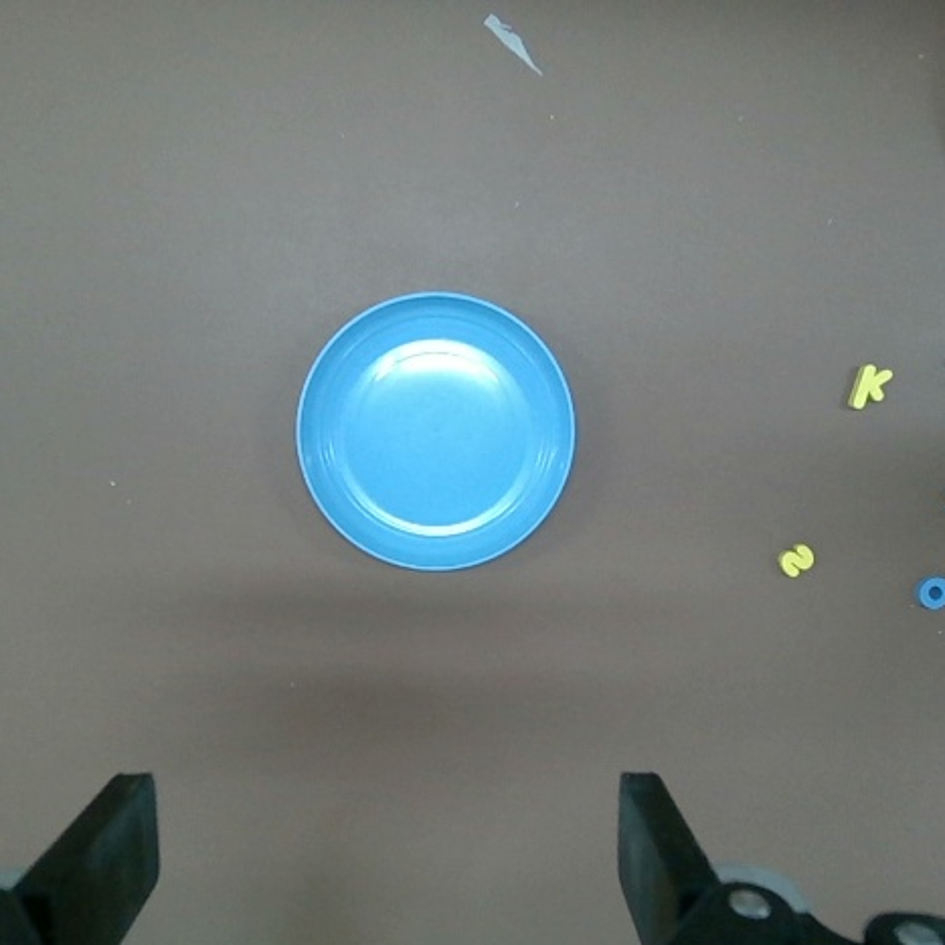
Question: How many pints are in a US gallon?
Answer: 8 pints

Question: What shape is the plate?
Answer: round

Question: Across, is the blue plate at column 436, row 434 bigger than 9 centimeters? Return a boolean.
Answer: true

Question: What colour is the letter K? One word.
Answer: yellow

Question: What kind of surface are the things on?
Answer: a plain, greyish-brown flat surface

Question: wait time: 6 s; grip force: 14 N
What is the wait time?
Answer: 6 s

